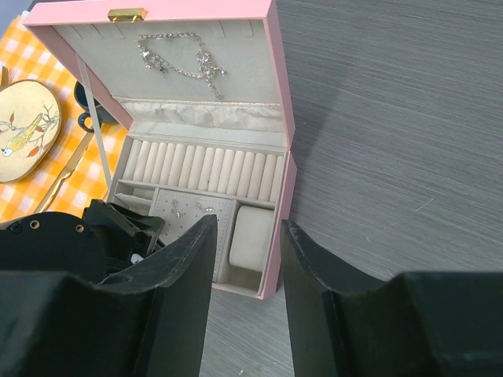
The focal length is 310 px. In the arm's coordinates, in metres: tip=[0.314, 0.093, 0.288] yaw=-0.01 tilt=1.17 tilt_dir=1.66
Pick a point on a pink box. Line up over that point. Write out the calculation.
Pink box: pixel (171, 109)
Going straight down, the gripper lands at: (299, 258)
Gap right in the picture ≈ -0.132 m
Gap up in the picture ≈ 0.166 m
Picture right, in the arm's axes = (cos(yaw), sin(yaw)) = (cos(-0.01), sin(-0.01)) = (1.000, -0.010)
Picture up, in the arm's axes = (-sin(yaw), cos(yaw)) = (0.010, 1.000)
Move = gap right × picture right + gap up × picture up = -0.132 × (1.000, -0.010) + 0.166 × (0.010, 1.000) = (-0.130, 0.167) m
New position = tip + move = (0.314, 0.093) + (-0.130, 0.167) = (0.184, 0.260) m
Distance to move = √((-0.130)² + 0.167²) = 0.212 m
Lined up already (within 0.02 m)? 0.212 ≥ 0.02, so no
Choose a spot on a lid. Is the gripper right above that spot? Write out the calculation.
Lid: pixel (238, 31)
Going straight down, the gripper lands at: (299, 258)
Gap right in the picture ≈ -0.021 m
Gap up in the picture ≈ 0.162 m
Picture right, in the arm's axes = (cos(yaw), sin(yaw)) = (cos(-0.01), sin(-0.01)) = (1.000, -0.010)
Picture up, in the arm's axes = (-sin(yaw), cos(yaw)) = (0.010, 1.000)
Move = gap right × picture right + gap up × picture up = -0.021 × (1.000, -0.010) + 0.162 × (0.010, 1.000) = (-0.019, 0.162) m
New position = tip + move = (0.314, 0.093) + (-0.019, 0.162) = (0.295, 0.255) m
Distance to move = √((-0.019)² + 0.162²) = 0.163 m
Lined up (within 0.02 m)? 0.163 ≥ 0.02, so no
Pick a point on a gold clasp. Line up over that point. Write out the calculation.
Gold clasp: pixel (134, 15)
Going straight down, the gripper lands at: (299, 258)
Gap right in the picture ≈ -0.095 m
Gap up in the picture ≈ 0.166 m
Picture right, in the arm's axes = (cos(yaw), sin(yaw)) = (cos(-0.01), sin(-0.01)) = (1.000, -0.010)
Picture up, in the arm's axes = (-sin(yaw), cos(yaw)) = (0.010, 1.000)
Move = gap right × picture right + gap up × picture up = -0.095 × (1.000, -0.010) + 0.166 × (0.010, 1.000) = (-0.093, 0.167) m
New position = tip + move = (0.314, 0.093) + (-0.093, 0.167) = (0.221, 0.260) m
Distance to move = √((-0.093)² + 0.167²) = 0.191 m
Lined up already (within 0.02 m)? 0.191 ≥ 0.02, so no
